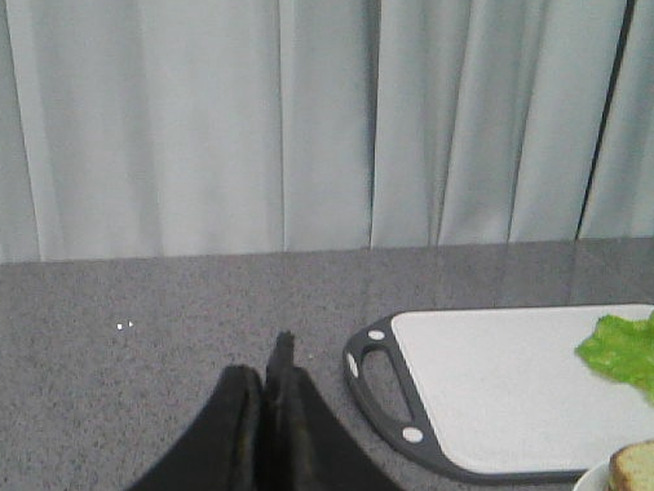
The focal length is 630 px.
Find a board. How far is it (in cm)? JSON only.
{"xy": [503, 388], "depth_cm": 54.9}
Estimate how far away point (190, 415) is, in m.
0.533
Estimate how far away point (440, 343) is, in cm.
61.7
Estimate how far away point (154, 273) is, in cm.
78.3
